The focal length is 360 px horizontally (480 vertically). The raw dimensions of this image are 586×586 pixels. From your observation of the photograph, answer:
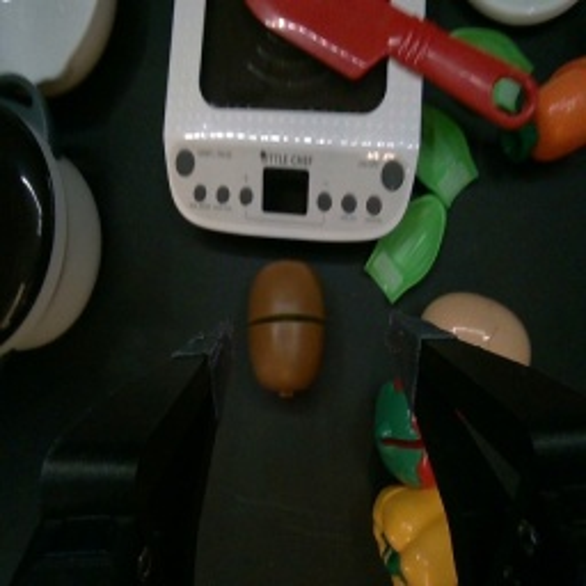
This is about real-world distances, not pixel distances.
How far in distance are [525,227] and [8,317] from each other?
11.57 inches

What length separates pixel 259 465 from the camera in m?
0.230

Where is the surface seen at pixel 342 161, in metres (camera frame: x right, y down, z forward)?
(0.028, -0.057, 0.206)

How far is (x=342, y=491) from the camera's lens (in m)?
0.224

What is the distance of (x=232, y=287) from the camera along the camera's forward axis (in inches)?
9.34

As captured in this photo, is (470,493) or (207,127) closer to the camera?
(470,493)

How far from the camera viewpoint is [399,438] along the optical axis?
0.188 metres

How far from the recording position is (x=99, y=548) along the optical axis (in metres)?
0.068

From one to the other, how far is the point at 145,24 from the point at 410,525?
29.8cm

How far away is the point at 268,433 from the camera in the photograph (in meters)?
0.230

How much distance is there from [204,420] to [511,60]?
240mm

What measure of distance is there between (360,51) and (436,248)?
0.097 meters

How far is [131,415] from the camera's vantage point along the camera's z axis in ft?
0.275

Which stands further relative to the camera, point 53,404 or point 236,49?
point 53,404

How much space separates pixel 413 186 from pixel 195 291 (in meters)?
0.150

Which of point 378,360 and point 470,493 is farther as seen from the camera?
point 378,360

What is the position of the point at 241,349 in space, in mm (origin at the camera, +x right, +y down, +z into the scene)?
(-34, 27, 234)

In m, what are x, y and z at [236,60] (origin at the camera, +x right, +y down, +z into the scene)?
(-0.033, -0.104, 0.212)

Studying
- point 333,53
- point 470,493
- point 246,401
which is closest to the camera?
point 470,493

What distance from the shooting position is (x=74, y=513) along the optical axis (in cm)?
7.0

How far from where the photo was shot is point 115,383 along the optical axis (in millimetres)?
241

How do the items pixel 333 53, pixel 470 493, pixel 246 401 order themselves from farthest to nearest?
pixel 246 401 > pixel 333 53 > pixel 470 493

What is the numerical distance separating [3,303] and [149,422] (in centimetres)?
15.0
